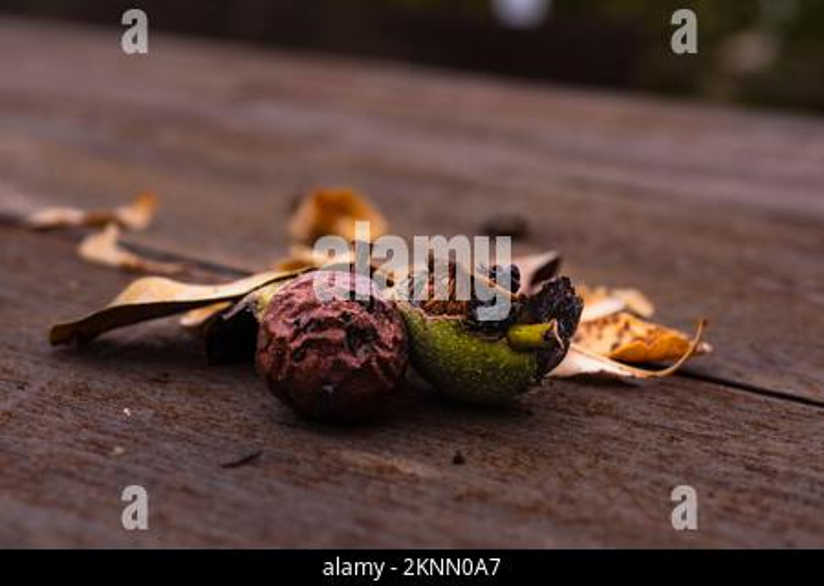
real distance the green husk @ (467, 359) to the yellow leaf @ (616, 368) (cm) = 5.9
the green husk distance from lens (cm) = 45.4
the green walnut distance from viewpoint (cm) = 45.3
